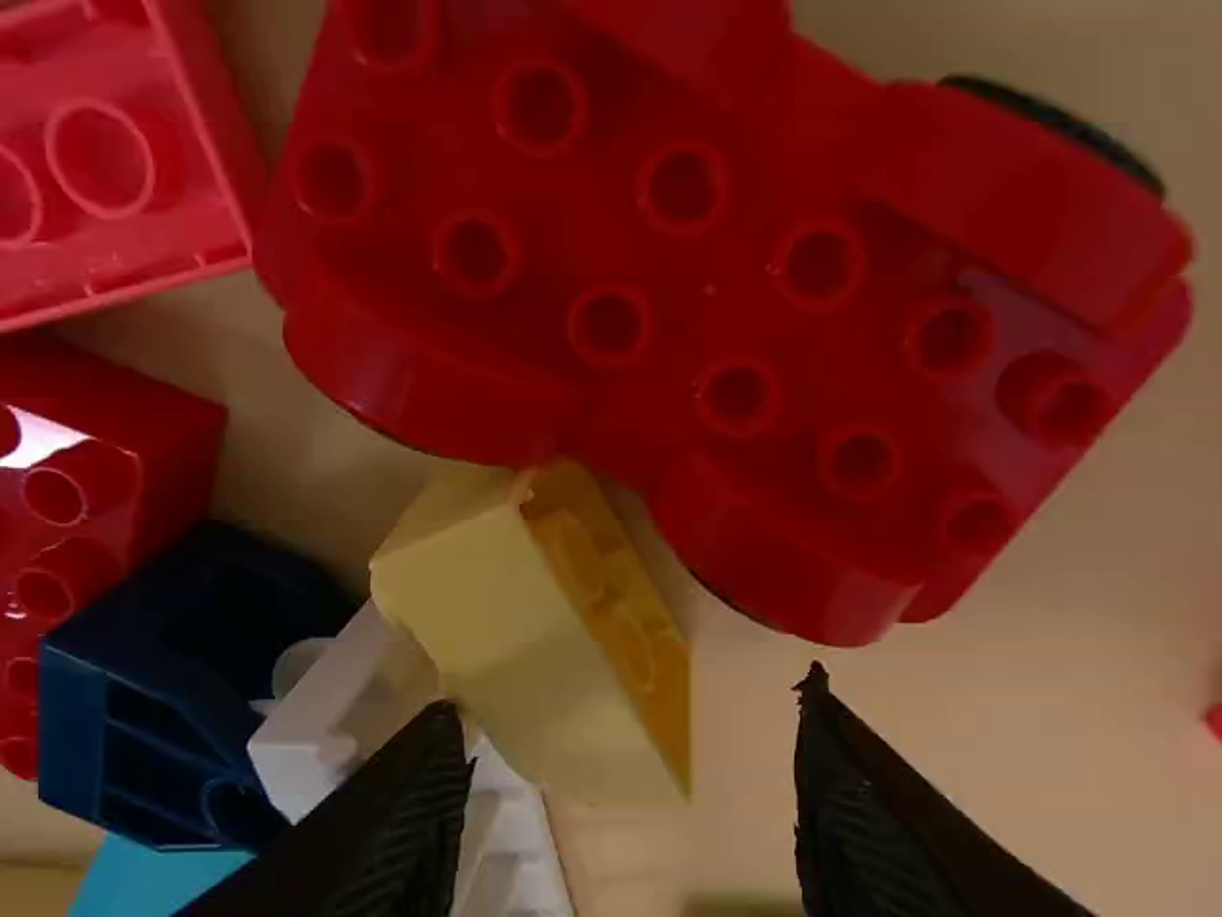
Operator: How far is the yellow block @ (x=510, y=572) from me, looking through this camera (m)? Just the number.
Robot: 0.09
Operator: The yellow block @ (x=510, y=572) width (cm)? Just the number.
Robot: 3
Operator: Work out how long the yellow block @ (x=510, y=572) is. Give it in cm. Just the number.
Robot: 5
